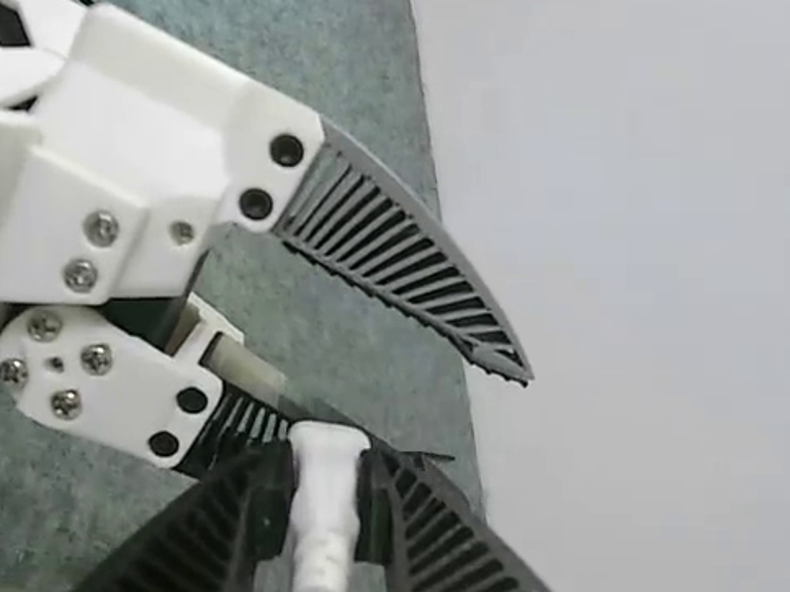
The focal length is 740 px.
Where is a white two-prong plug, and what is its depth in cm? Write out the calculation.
Position in the image: (319, 538)
Edges: (291, 533), (359, 534)
Size in the image = sqrt((359 - 291)^2 + (534 - 533)^2) = 68 px
Physical size: about 1.1 cm
Depth = focal length * physical size / size in the image = 740 * 1.1 / 68 = 12.0 cm
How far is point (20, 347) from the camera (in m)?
0.123
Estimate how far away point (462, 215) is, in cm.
62.6
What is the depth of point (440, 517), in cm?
11.1
